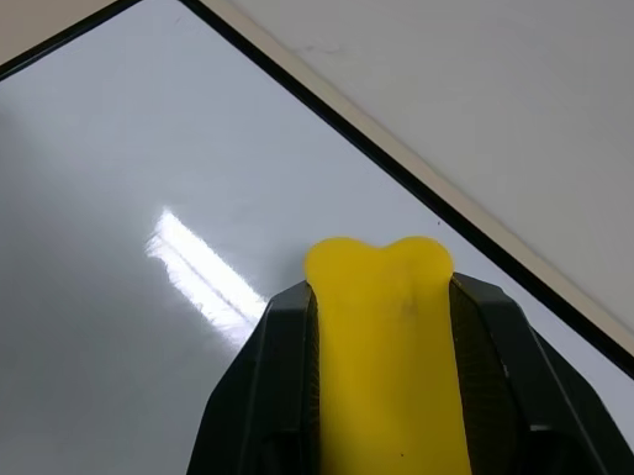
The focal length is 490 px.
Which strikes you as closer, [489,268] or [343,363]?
[343,363]

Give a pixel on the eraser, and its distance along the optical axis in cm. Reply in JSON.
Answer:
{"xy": [387, 389], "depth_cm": 8.8}

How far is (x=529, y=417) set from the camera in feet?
0.198

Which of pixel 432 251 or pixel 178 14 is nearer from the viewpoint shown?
pixel 432 251

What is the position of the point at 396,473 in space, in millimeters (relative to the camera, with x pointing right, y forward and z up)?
(14, 81, -40)

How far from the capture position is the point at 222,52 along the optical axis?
146mm

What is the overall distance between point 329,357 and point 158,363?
0.045 meters

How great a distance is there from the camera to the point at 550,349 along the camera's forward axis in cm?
7.0

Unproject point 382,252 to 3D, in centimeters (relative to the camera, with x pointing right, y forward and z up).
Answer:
(1.4, 10.1, -0.3)

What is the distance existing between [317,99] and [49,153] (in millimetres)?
74

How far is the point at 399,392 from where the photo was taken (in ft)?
0.286

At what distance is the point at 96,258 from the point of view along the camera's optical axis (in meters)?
0.122

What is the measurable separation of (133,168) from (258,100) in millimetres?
39

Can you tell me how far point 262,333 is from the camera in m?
0.080

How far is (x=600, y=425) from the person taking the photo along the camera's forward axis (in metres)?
0.061

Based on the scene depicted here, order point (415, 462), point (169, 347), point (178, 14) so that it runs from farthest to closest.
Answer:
point (178, 14)
point (169, 347)
point (415, 462)

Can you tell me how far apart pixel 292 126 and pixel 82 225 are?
0.061 meters

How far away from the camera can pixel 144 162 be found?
132mm
